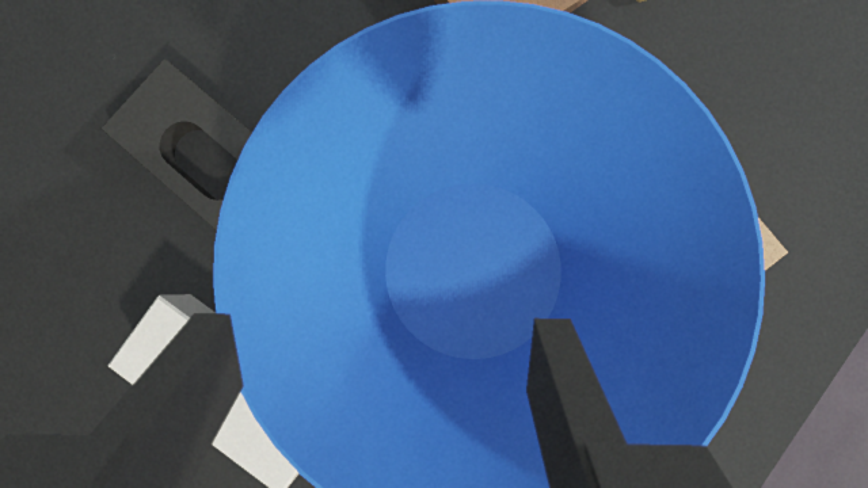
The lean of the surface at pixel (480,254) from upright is 90 deg.
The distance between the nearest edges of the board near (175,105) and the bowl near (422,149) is 46 millimetres.
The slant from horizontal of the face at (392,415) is 58 deg.
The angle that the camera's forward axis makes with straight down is 5 deg.
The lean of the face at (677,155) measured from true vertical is 28 deg.
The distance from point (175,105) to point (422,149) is 135 millimetres.
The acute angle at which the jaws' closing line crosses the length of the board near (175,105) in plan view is 40 deg.
